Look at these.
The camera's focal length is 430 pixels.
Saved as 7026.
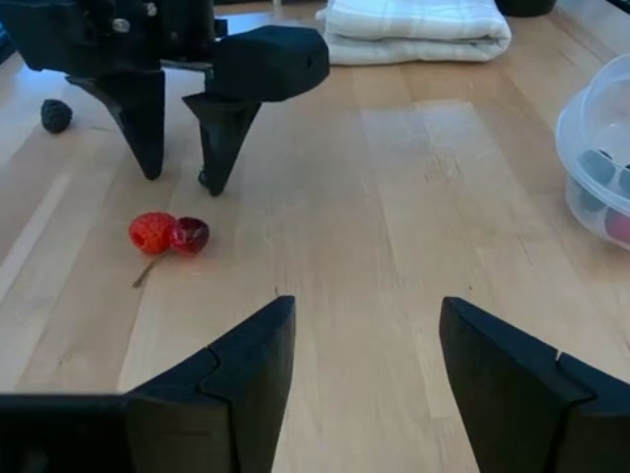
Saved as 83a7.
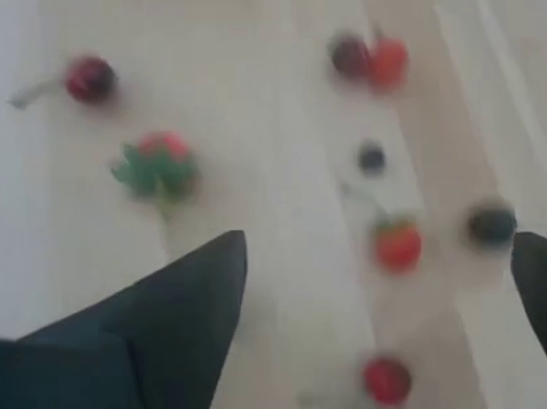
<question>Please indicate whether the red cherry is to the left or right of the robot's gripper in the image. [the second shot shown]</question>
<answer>Right</answer>
